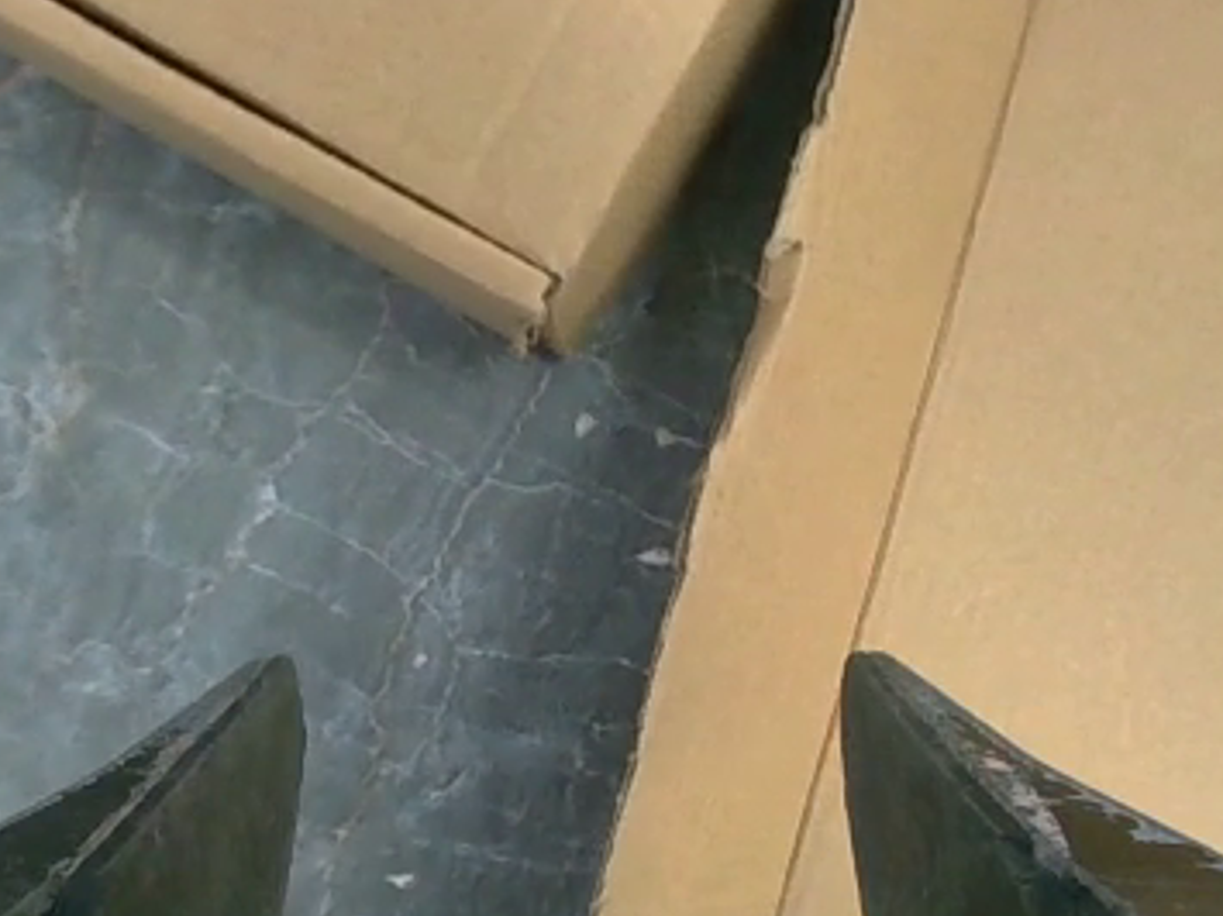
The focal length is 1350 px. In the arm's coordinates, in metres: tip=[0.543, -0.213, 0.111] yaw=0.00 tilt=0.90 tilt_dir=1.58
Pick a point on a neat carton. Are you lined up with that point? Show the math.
Neat carton: at (1197, 394)
Going straight down, the gripper lands at: (559, 630)
Gap right in the image ≈ 0.114 m
Gap up in the image ≈ 0.041 m
Image right, in the arm's axes = (cos(yaw), sin(yaw)) = (cos(0.00), sin(0.00)) = (1.000, 0.000)
Image up, in the arm's axes = (-sin(yaw), cos(yaw)) = (0.000, 1.000)
Move = gap right × image right + gap up × image up = 0.114 × (1.000, 0.000) + 0.041 × (0.000, 1.000) = (0.114, 0.041) m
Target = tip + move = (0.543, -0.213) + (0.114, 0.041) = (0.657, -0.172) m
Length of the move = √(0.114² + 0.041²) = 0.121 m
Lined up (within 0.02 m)? 0.121 ≥ 0.02, so no
